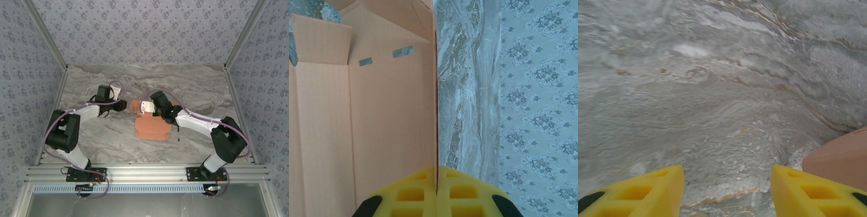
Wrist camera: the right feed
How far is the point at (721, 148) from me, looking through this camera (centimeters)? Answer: 15.2 centimeters.
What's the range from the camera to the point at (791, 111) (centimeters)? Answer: 17.8 centimeters.
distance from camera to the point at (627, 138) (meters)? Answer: 0.139 meters.
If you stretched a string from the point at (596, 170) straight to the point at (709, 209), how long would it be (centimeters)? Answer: 8.9 centimeters.
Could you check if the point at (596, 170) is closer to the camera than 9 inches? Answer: Yes.
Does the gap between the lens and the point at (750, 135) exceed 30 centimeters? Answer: No.
